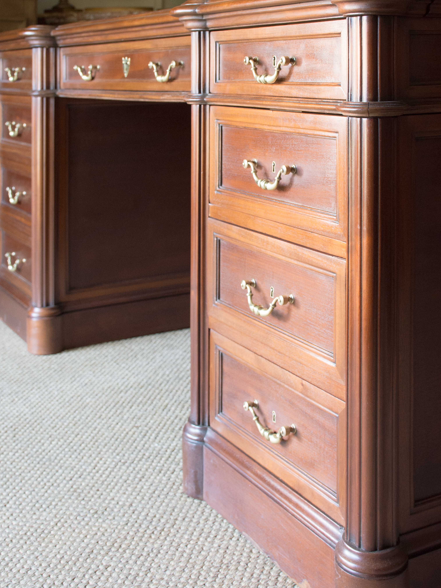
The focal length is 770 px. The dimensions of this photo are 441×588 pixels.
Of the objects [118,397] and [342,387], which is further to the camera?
[118,397]

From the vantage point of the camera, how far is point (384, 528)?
1.08 metres

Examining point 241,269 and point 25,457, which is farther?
point 25,457

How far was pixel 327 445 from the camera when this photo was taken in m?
1.17

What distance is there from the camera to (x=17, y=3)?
12.2 feet

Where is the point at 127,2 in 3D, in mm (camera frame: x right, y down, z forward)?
(-473, -1480, 3949)

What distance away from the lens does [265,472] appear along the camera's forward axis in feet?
4.38

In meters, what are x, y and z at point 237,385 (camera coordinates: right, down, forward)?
(0.03, 0.17, 1.42)

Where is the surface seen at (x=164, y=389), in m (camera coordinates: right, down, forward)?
(-0.16, 0.27, 2.14)

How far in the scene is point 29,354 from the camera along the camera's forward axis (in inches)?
95.1

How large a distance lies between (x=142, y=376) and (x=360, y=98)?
139 cm

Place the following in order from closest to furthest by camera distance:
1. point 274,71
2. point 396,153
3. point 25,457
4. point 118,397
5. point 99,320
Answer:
point 396,153, point 274,71, point 25,457, point 118,397, point 99,320

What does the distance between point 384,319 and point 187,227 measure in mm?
1656

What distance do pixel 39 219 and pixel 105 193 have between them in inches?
9.1

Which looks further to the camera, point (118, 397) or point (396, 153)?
point (118, 397)

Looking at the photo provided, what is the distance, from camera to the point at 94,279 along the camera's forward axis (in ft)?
8.20

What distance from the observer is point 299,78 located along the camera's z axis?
1143mm

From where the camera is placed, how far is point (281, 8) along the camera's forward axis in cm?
115

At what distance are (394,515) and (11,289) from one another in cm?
188

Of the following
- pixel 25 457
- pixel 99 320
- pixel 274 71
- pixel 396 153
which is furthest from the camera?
pixel 99 320

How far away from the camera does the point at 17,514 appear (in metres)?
1.50

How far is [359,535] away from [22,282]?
1.75 metres

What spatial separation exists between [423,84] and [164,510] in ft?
3.09
